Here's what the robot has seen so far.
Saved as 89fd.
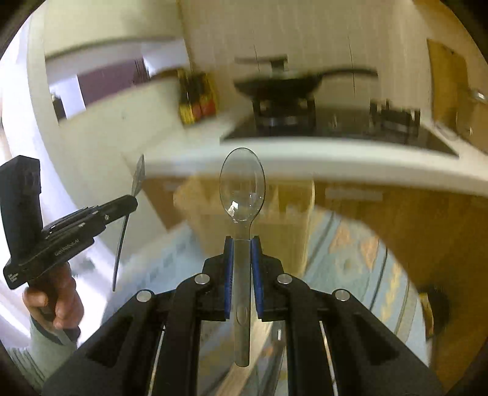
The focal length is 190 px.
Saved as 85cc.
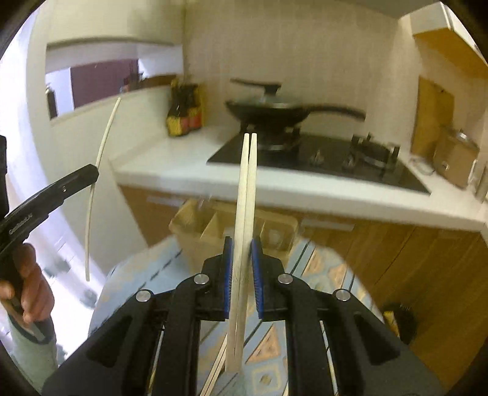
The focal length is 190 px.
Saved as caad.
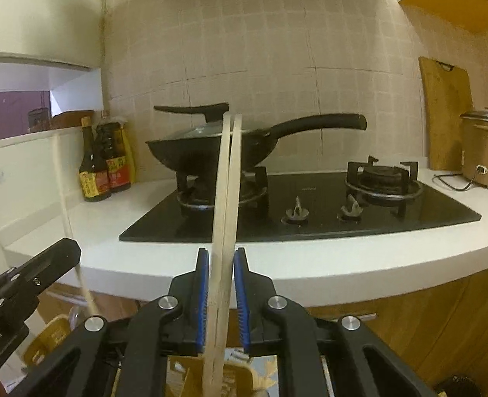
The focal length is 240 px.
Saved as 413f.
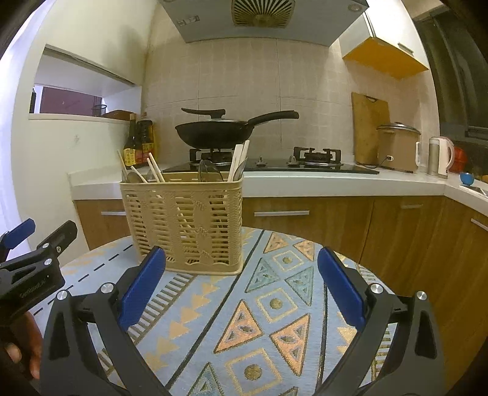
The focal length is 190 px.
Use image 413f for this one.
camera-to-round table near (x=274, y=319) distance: 0.187 metres.
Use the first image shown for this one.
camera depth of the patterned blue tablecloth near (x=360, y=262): 0.265 metres.
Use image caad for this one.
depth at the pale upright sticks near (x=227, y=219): 0.128 metres.
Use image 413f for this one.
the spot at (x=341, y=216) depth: 0.482 metres.
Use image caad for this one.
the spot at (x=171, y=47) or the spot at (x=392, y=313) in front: The spot at (x=392, y=313).
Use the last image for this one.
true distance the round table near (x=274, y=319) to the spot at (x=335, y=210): 0.380 metres.
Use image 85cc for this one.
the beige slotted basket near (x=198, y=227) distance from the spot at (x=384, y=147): 0.667 metres.
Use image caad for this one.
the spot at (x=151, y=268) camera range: 0.302 metres.
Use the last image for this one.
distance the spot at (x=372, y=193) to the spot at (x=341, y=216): 0.118 metres.
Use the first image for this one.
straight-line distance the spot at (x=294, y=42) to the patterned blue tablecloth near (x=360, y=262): 0.899 metres.
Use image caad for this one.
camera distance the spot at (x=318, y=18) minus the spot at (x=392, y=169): 0.121 metres.
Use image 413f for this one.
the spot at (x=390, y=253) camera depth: 0.526 metres.
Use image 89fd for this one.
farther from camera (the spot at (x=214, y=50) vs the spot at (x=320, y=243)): The spot at (x=214, y=50).
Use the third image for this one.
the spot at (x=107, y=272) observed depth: 0.296 metres.
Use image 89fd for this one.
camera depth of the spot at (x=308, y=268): 0.287 metres.
